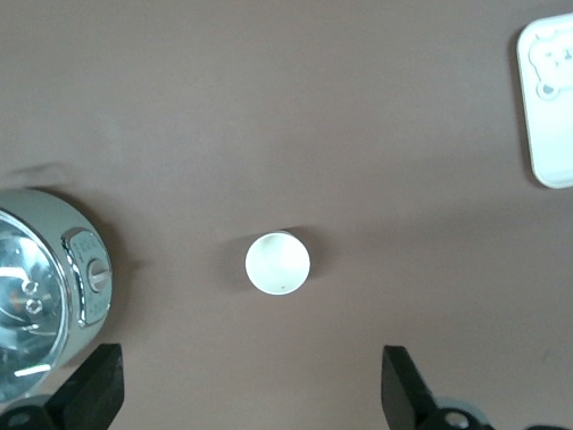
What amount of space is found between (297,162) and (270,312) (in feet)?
0.705

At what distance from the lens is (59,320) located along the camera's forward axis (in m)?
0.541

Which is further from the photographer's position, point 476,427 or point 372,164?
point 372,164

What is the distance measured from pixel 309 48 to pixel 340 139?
12.9 centimetres

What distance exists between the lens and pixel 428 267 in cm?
61.9

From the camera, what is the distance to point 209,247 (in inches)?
24.37

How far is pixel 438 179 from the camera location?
0.604m

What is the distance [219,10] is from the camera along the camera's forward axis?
0.581 m

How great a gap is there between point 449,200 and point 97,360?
0.554m

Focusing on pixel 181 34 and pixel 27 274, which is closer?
pixel 27 274

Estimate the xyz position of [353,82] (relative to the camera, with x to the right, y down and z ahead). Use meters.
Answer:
(0.090, -0.179, 0.590)

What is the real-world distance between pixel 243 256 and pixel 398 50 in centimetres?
35.0

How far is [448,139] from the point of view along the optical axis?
598 mm

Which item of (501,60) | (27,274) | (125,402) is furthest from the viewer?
(125,402)

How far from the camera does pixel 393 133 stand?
0.598 metres

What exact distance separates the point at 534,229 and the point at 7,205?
676 mm

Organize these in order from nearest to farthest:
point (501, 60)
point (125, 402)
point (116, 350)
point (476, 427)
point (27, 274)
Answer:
point (476, 427)
point (116, 350)
point (27, 274)
point (501, 60)
point (125, 402)

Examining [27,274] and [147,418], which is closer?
[27,274]

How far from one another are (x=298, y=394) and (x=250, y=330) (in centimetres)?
11.7

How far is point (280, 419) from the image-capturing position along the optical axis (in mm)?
647

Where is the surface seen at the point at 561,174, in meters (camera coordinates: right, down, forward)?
(0.372, -0.055, 0.597)

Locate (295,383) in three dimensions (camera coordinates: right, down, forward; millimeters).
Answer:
(12, 243, 641)

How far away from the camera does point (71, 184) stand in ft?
2.004
